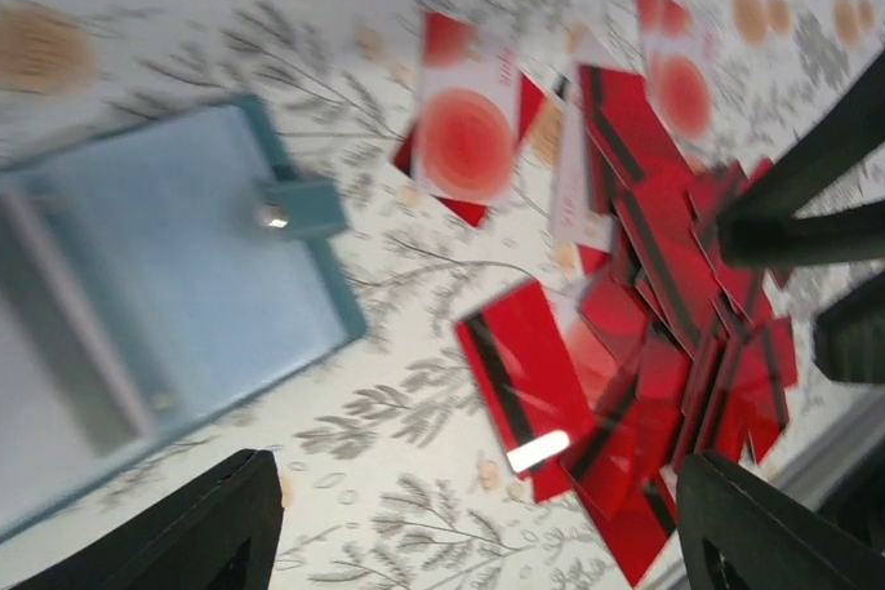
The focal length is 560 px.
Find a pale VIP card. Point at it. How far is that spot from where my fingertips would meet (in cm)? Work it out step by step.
Where the fingertips would meet: pixel (481, 480), depth ≈ 9.5 cm
Pale VIP card: pixel (470, 87), depth ≈ 26.7 cm
Ahead = object depth - fingertip depth = 26.7 - 9.5 = 17.2 cm
Right of the fingertips ≈ -0.2 cm
Down from the fingertips ≈ -12.6 cm
Distance = √(ahead² + right² + down²) = √(17.2² + (-0.2)² + (-12.6)²) = 21.3 cm
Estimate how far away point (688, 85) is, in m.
0.356
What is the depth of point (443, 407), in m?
0.254
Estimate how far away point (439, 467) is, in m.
0.252
